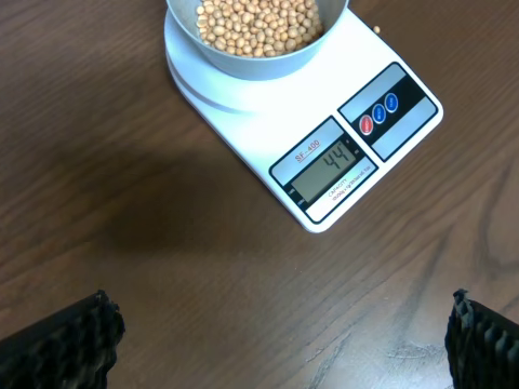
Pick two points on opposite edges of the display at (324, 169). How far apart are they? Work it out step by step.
Real size ~ 5.2 cm
Edges: (298, 193), (348, 150)
Apparent size = sqrt((348 - 298)**2 + (193 - 150)**2) = 66 px
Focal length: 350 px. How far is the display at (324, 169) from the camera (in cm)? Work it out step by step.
Distance = focal length * real size / apparent size = 350 * 5.2 / 66 = 27.6 cm
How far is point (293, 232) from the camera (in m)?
0.273
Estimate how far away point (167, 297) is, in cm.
25.8
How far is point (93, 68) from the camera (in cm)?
29.7
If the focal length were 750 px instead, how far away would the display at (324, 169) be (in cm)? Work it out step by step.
Distance = focal length * real size / apparent size = 750 * 5.2 / 66 = 59.1 cm
